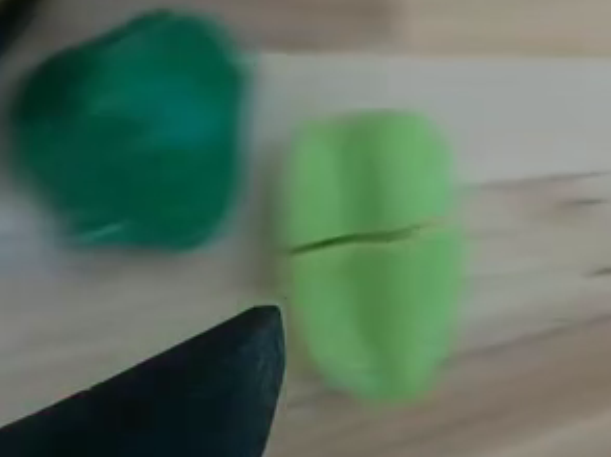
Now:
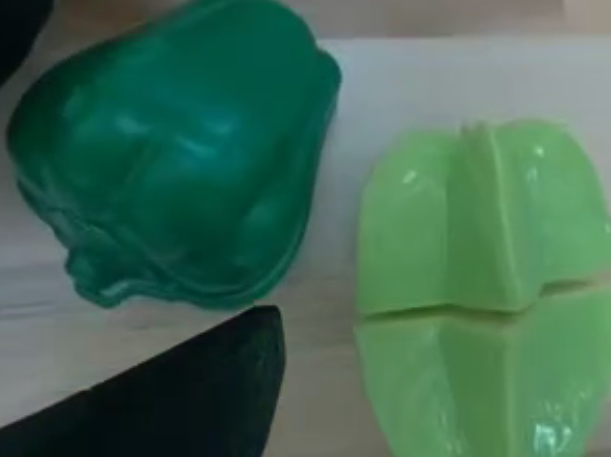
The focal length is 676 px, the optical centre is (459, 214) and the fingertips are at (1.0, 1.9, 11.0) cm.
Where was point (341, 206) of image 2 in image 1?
[256, 174]
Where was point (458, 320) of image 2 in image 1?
[363, 244]
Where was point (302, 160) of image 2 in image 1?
[230, 141]
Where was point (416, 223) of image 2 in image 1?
[327, 180]
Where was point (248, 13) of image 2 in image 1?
[188, 32]
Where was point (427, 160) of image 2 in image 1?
[328, 140]
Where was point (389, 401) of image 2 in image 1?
[313, 312]
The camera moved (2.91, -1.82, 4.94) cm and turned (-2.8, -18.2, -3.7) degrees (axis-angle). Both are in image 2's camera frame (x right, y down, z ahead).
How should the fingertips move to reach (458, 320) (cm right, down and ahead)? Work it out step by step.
Same point in image 1: (363, 244)
Lens distortion: small
With the camera's turn undone = (363, 244) rotated by (2.8, 18.2, 3.7) degrees = (579, 211)
Disparity in x = 579 − 458 = 121 px
Pixels from centre = 579 − 459 = 120 px
Depth = (focal length × move right − pixels from centre × move ahead) / disparity = (676 × 2.91 − 120 × 4.94) / 121 = (1967.16 − 592.8) / 121 = 1374.36 / 121 = 11.4 cm
Right of the camera = (x − centre x) × depth / focal length = (458 − 459) × 11.4 / 676 = 0.0 cm
Down from the camera = (y − centre y) × depth / focal length = (320 − 214) × 11.4 / 676 = 1.8 cm
Offset = (right, down, depth) − fingertips = (0.0, 1.8, 11.4) − (1.0, 1.9, 11.0) = (-1.0, -0.1, 0.4) cm
Between the fingers? yes
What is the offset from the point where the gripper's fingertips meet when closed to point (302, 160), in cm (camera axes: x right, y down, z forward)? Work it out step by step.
Same point in image 1: (230, 141)
Lens distortion: small
With the camera's turn undone = (230, 141) rotated by (2.8, 18.2, 3.7) degrees = (458, 105)
Disparity in x = 458 − 302 = 156 px
Pixels from centre = 458 − 459 = -1 px
Depth = (focal length × move right − pixels from centre × move ahead) / disparity = (676 × 2.91 − (-1) × 4.94) / 156 = (1967.16 − (-4.94)) / 156 = 1972.1 / 156 = 12.6 cm
Right of the camera = (x − centre x) × depth / focal length = (302 − 459) × 12.6 / 676 = -2.9 cm
Down from the camera = (y − centre y) × depth / focal length = (160 − 214) × 12.6 / 676 = -1.0 cm
Offset = (right, down, depth) − fingertips = (-2.9, -1.0, 12.6) − (1.0, 1.9, 11.0) = (-3.9, -2.9, 1.6) cm
Between the fingers? no
